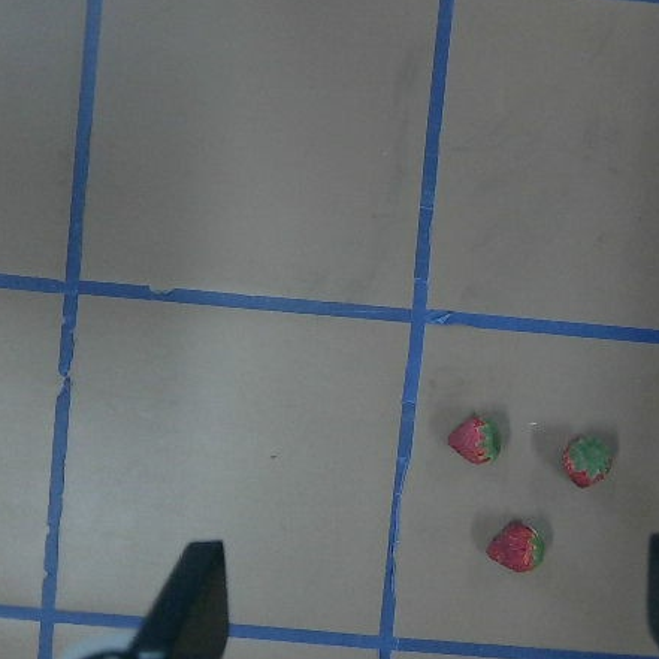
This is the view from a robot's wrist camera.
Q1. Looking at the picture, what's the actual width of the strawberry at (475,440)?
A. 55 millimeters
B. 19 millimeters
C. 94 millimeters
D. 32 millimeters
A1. D

